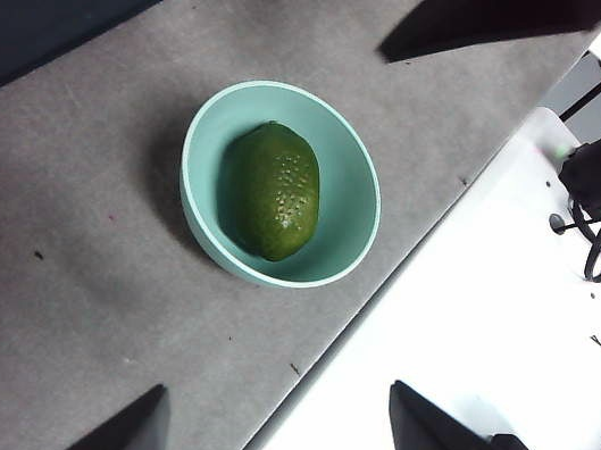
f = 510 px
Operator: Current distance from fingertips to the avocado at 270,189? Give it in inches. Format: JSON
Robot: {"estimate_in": 7.0}
